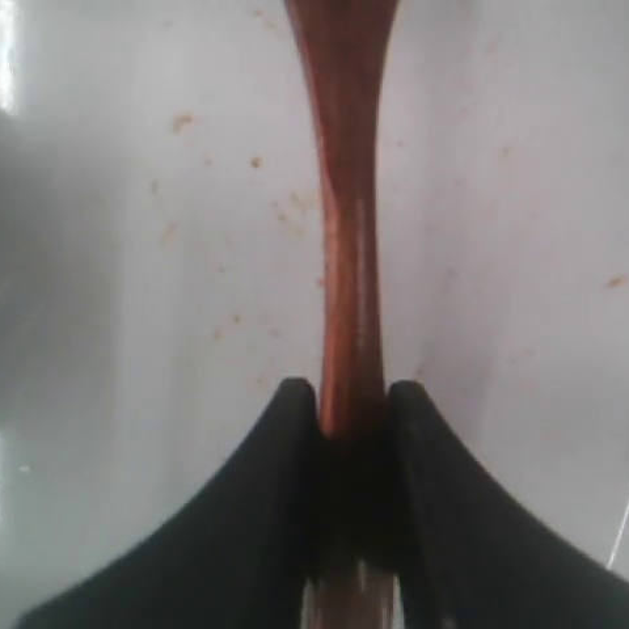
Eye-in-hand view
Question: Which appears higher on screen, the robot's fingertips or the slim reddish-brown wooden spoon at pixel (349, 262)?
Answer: the slim reddish-brown wooden spoon at pixel (349, 262)

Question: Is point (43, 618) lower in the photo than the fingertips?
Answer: yes

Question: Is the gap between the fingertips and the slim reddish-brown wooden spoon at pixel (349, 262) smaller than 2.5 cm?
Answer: no

